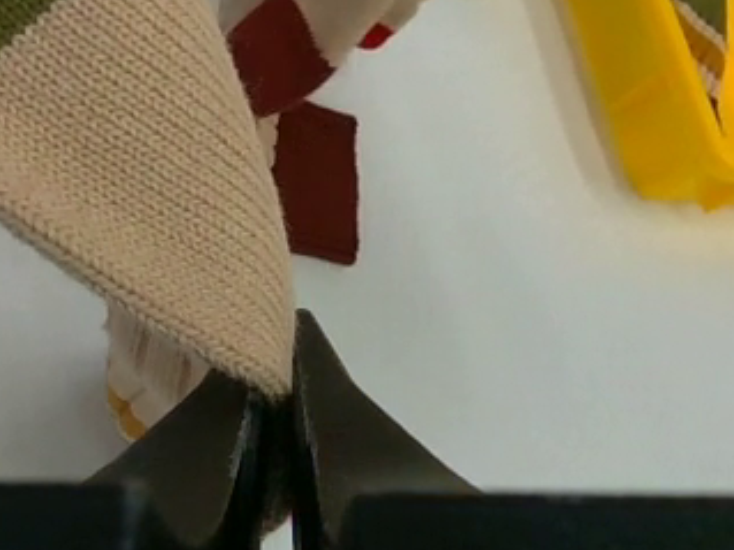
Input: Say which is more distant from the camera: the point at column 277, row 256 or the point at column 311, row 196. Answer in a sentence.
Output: Of the two, the point at column 277, row 256 and the point at column 311, row 196, the farther is the point at column 311, row 196.
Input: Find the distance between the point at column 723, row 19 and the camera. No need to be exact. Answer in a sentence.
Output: From where the picture was taken, the point at column 723, row 19 is about 53 centimetres away.
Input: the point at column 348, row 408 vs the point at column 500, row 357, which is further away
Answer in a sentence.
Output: Looking at the point at column 348, row 408 and the point at column 500, row 357, the one further back is the point at column 500, row 357.
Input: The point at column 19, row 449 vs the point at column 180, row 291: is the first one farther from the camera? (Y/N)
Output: Y.
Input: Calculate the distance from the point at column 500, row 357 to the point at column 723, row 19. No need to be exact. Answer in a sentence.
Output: The estimated distance from the point at column 723, row 19 to the point at column 500, row 357 is 27 centimetres.
